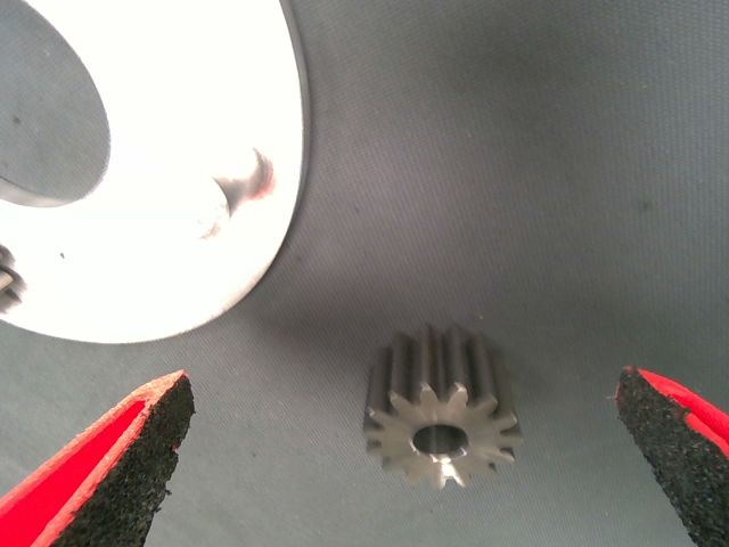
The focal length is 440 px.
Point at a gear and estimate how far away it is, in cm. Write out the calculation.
Location: (443, 401)
Edge pixels: (364, 426), (511, 390)
Size in pixels = √((511 - 364)² + (426 - 390)²) = 151 px
True size ≈ 4.0 cm
Distance from the camera = focal length × true size / size in pixels = 440 × 4.0 / 151 = 11.7 cm
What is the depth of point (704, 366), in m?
0.125
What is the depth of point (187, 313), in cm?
12.2
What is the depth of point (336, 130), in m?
0.099
